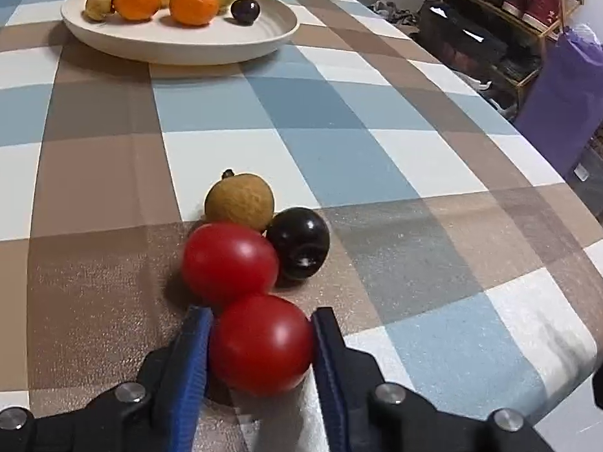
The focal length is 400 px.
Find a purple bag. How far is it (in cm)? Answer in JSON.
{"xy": [576, 100], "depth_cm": 96.6}
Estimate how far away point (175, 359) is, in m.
0.089
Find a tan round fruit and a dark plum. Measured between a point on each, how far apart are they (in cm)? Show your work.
Tan round fruit: pixel (238, 200), depth: about 14.6 cm
Dark plum: pixel (299, 244), depth: about 14.3 cm
Gap in the image plane: about 2.7 cm
Depth gap = 14.6 - 14.3 = 0.3 cm
Straight-line distance = sqrt(gap in the image plane^2 + depth gap^2) = sqrt(2.7^2 + 0.3^2) = 2.7 cm
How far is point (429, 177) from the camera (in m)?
0.227
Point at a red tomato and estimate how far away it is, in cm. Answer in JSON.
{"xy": [263, 343], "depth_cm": 10.5}
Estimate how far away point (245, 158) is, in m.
0.203
